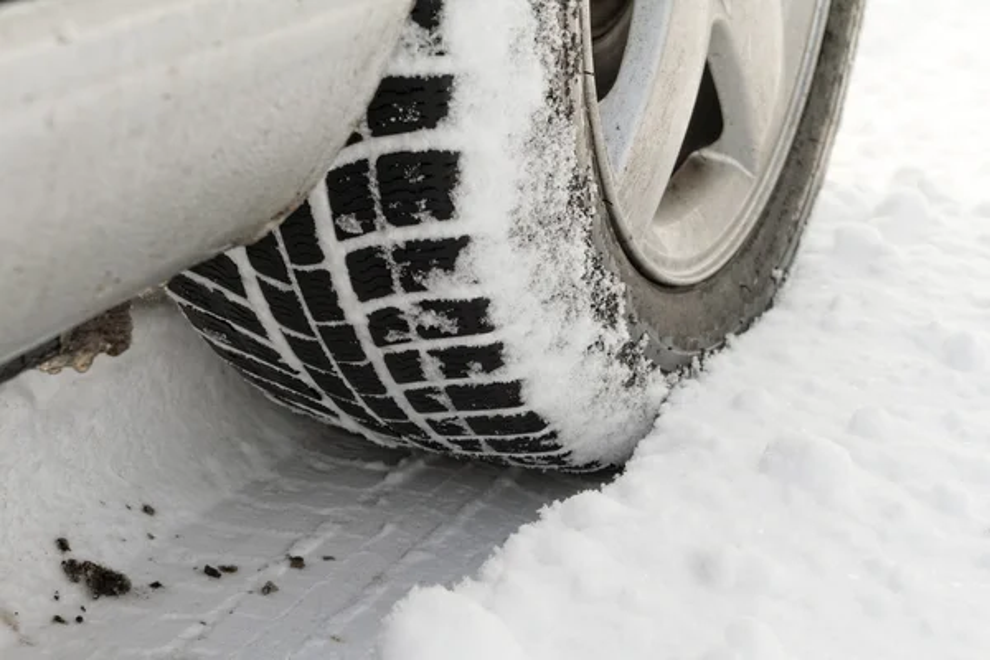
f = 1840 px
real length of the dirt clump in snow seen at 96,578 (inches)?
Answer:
Measured end to end, the dirt clump in snow seen at 96,578 is approximately 1.5 inches.
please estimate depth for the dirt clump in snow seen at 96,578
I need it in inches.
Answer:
The depth at the dirt clump in snow seen at 96,578 is 38.1 inches.
